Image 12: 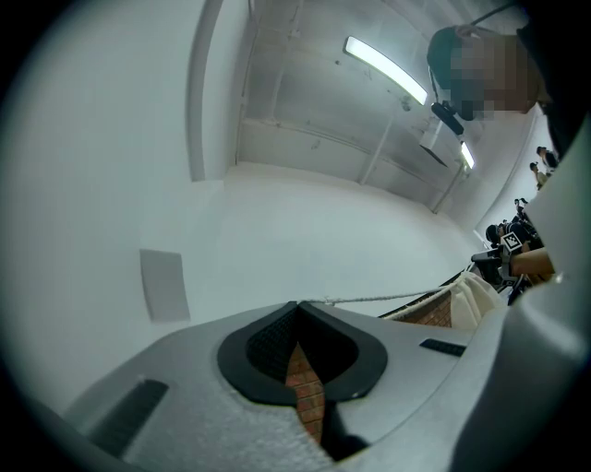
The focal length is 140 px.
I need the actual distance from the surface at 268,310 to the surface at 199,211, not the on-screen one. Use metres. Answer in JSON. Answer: {"value_m": 0.542}
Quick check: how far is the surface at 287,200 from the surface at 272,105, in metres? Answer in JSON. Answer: {"value_m": 1.096}
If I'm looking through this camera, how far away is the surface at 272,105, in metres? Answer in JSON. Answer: {"value_m": 1.133}
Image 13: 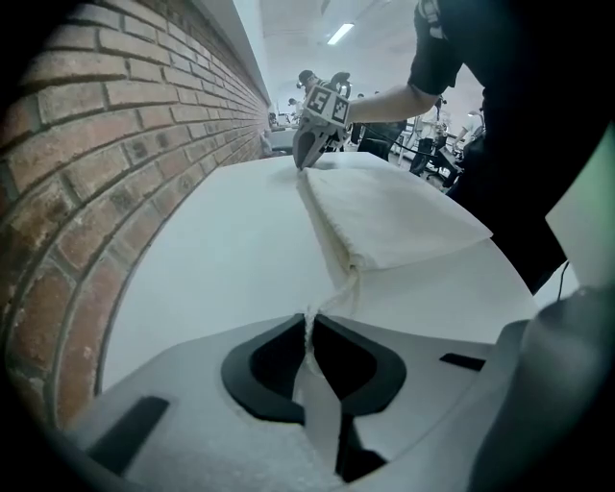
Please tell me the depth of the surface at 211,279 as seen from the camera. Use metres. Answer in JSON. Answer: {"value_m": 0.140}
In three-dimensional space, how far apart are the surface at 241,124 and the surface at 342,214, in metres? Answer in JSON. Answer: {"value_m": 1.101}
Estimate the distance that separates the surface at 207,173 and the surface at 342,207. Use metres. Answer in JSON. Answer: {"value_m": 0.464}
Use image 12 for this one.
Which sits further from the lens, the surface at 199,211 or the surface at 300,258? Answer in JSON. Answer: {"value": "surface at 300,258"}
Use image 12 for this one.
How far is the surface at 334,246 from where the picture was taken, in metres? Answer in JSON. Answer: {"value_m": 0.805}
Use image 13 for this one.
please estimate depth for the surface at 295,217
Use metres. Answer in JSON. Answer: {"value_m": 0.209}
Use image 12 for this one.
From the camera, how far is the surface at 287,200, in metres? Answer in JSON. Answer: {"value_m": 1.048}
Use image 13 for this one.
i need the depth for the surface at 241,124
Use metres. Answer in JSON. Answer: {"value_m": 0.782}
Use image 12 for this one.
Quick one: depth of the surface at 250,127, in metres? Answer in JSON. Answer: {"value_m": 1.224}
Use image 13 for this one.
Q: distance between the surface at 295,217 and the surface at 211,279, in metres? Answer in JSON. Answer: {"value_m": 0.136}
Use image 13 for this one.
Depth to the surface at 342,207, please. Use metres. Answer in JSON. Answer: {"value_m": 0.202}
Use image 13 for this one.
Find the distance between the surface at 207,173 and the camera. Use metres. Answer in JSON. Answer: {"value_m": 0.397}
